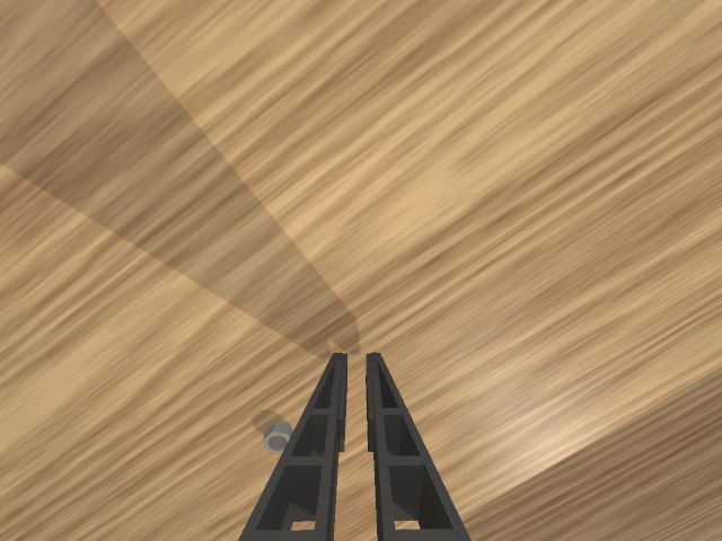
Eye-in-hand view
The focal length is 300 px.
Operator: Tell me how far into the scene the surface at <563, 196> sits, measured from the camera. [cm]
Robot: Its depth is about 9.7 centimeters.
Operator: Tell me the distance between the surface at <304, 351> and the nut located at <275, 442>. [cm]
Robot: Straight line: 4.0 centimeters.
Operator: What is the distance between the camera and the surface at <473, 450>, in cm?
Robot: Roughly 12.4 centimeters.
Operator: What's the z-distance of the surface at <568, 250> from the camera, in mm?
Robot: 102 millimeters, roughly.
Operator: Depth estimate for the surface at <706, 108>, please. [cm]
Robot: I'd estimate 9.2 centimeters.
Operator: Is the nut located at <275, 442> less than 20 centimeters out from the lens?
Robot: yes
